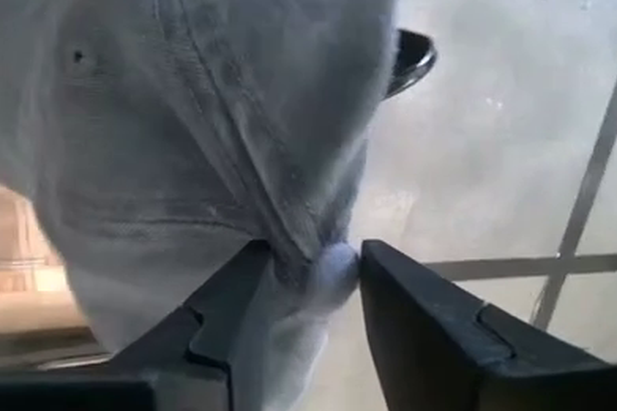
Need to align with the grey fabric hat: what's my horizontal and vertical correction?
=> Left by 1.4 inches / up by 1.7 inches
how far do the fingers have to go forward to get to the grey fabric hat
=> About 0.7 inches
